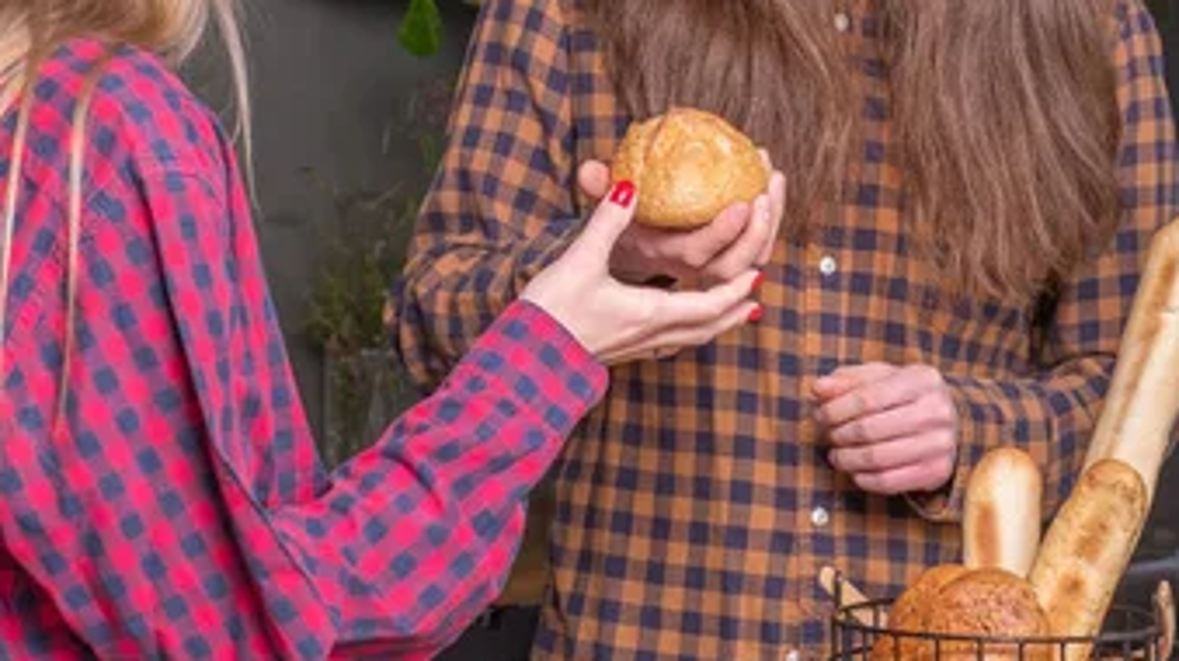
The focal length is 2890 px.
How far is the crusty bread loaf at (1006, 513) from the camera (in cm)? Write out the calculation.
Opposite edges: (1006, 447), (998, 570)
True size ≈ 7.1 cm
Size in pixels = √((1006 − 998)² + (570 − 447)²) = 123 px
Distance from the camera = focal length × true size / size in pixels = 2890 × 7.1 / 123 = 166.8 cm
